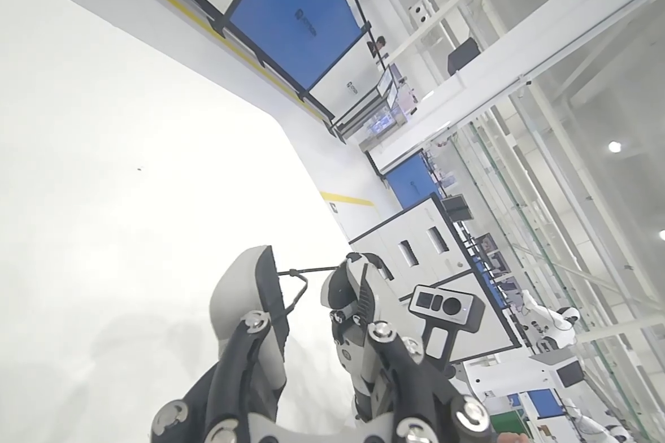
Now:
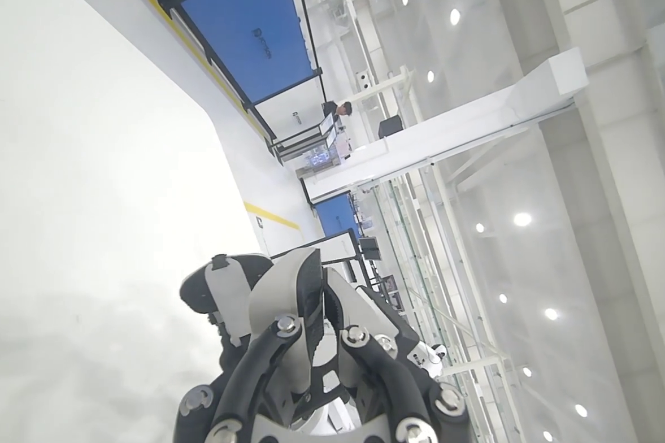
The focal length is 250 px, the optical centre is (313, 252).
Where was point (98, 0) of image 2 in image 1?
[166, 46]
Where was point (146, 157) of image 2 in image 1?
[240, 176]
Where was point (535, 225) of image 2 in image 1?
out of view
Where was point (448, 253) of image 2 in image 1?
[568, 193]
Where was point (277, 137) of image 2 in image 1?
[335, 116]
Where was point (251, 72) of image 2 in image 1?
[296, 56]
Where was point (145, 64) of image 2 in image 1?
[221, 93]
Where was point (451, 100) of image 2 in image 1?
out of view
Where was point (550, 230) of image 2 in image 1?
out of view
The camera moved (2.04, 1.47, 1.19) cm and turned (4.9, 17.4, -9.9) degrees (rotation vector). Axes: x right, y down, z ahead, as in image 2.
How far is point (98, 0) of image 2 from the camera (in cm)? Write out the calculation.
In image 1: (166, 46)
Lens distortion: small
With the camera's turn undone = (166, 46) rotated by (-4.9, -17.4, 9.9) degrees = (104, 6)
Parallax in x = 104 - 98 = 6 px, too small to triangulate
Depth by eye ≈ 132.5 cm
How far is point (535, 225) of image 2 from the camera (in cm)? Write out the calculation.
In image 1: out of view, so can't triangulate
Depth by eye ≈ 294.1 cm
